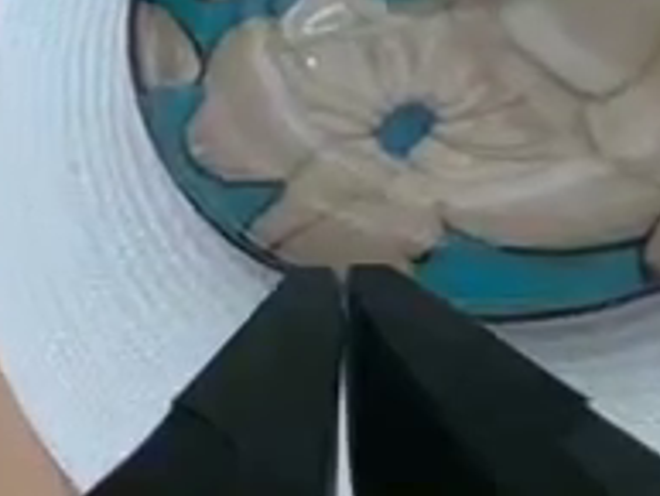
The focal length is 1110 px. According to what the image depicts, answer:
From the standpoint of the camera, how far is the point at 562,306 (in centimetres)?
24.6

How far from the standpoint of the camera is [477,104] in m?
0.290

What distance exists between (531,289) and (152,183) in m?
0.124

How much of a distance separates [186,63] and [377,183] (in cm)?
6.9

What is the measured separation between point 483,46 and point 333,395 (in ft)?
0.750

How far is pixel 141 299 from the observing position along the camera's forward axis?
0.313m

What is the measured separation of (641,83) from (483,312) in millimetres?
73

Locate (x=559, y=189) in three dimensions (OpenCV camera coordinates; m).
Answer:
(0.054, -0.015, 0.272)

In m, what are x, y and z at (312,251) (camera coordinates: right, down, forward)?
(-0.005, 0.000, 0.274)

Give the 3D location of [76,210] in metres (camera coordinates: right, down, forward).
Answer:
(-0.077, -0.012, 0.332)

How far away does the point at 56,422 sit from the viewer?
310mm

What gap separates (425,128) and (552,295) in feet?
0.208

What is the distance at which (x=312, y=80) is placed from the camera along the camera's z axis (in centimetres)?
30.8

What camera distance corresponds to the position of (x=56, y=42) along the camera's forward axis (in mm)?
358

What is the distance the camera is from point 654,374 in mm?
261

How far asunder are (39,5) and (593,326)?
8.41 inches

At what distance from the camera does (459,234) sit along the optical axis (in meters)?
0.274

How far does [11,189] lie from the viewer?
343 millimetres
